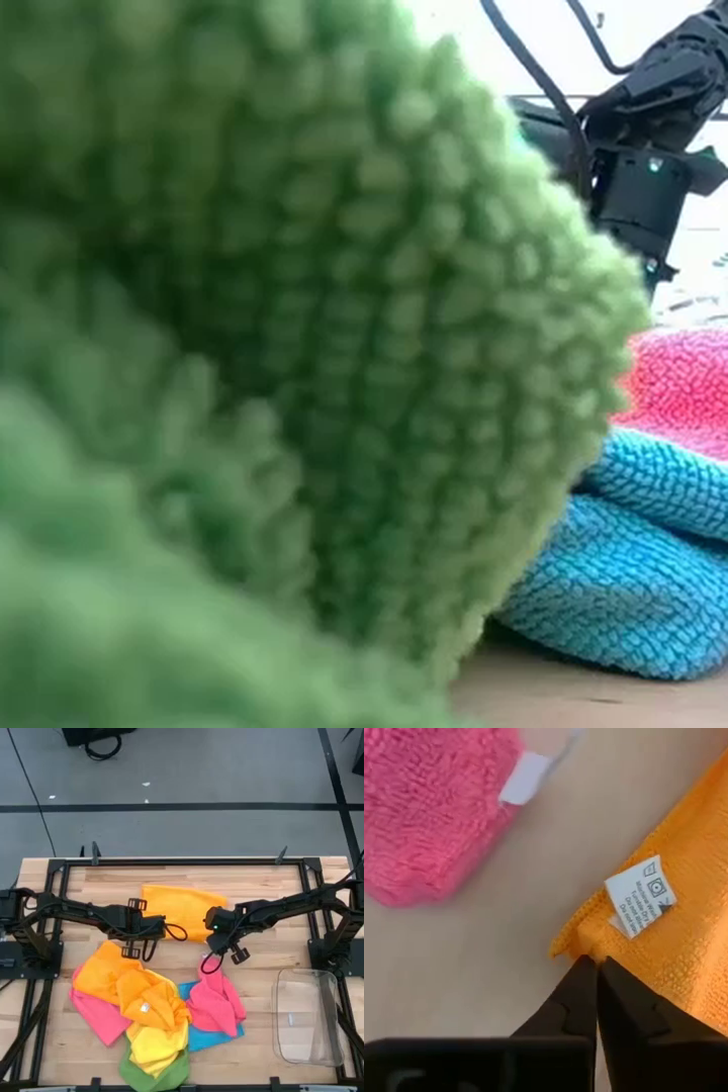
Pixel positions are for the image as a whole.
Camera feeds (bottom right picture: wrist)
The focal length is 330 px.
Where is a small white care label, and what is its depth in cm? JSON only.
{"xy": [641, 896], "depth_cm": 11.3}
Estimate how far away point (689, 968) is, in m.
0.112
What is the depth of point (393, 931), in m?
0.105
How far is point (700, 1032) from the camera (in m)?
0.060
